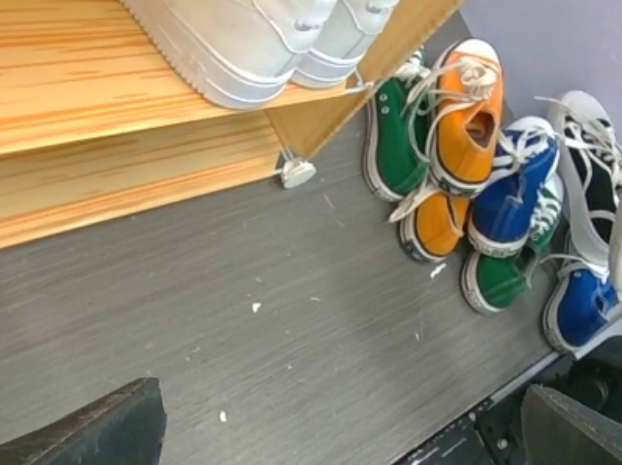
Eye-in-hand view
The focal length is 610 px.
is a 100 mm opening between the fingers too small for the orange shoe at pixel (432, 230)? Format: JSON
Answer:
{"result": false}
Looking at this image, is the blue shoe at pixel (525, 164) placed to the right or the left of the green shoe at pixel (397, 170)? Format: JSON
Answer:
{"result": "right"}
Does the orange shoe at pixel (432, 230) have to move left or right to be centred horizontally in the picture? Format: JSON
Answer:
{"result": "left"}
